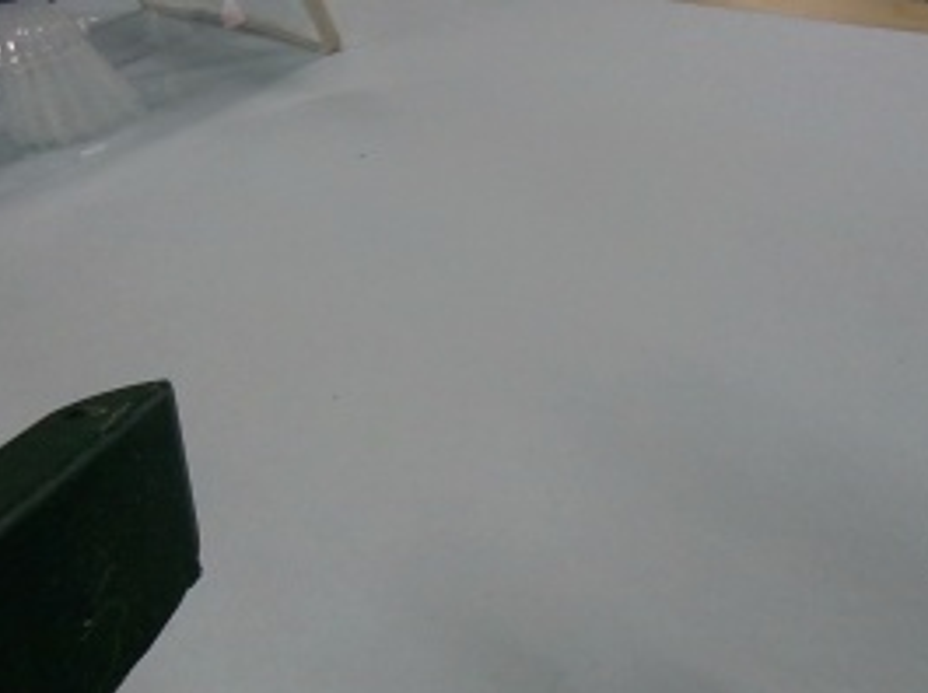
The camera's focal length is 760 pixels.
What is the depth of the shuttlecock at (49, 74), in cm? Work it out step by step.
True size ~ 6.1 cm
Endpoints: (0, 87), (105, 61)
Size in pixels = sqrt((105 - 0)**2 + (87 - 61)**2) = 108 px
Distance from the camera = focal length * true size / size in pixels = 760 * 6.1 / 108 = 42.9 cm
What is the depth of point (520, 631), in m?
0.15
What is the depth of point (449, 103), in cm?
34.0
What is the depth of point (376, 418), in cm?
20.0
